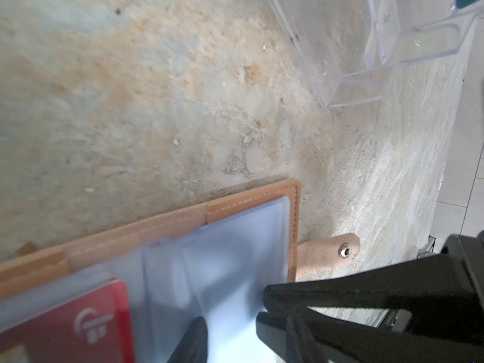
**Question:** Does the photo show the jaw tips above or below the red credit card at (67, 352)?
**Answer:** above

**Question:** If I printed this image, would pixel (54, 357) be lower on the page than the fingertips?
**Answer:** yes

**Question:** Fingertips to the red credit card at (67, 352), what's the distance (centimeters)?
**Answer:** 5.6

